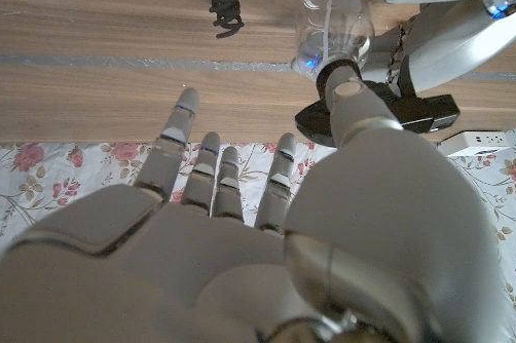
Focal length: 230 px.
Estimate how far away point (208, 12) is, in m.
0.267
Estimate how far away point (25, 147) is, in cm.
52.5
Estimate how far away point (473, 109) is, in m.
0.520
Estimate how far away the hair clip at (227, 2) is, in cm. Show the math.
Actual span: about 2.7 cm
Opposite edges: (210, 5), (239, 1)
Span in the image = sqrt((239 - 210)^2 + (5 - 1)^2) = 29 px
Distance from the camera = focal length * actual span / span in the image = 230 * 2.7 / 29 = 21.4 cm
